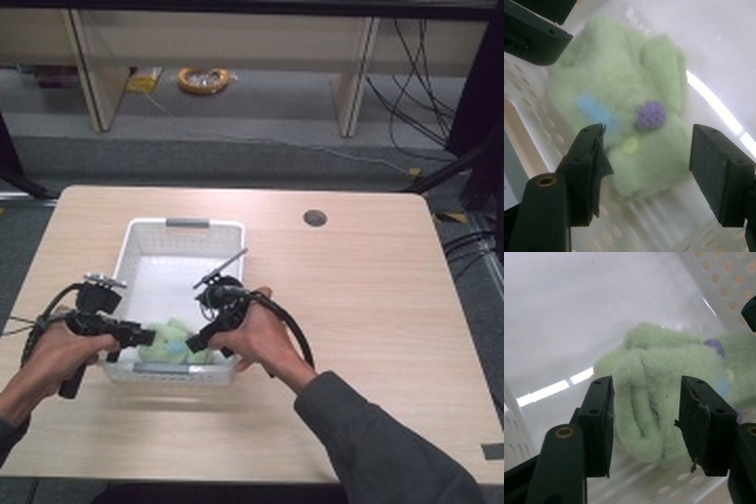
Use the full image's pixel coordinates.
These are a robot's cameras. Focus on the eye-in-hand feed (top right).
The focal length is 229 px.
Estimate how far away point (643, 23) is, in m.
0.19
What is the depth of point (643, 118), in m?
0.12
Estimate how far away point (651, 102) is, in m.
0.12
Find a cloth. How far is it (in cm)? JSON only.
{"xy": [625, 79], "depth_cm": 12.0}
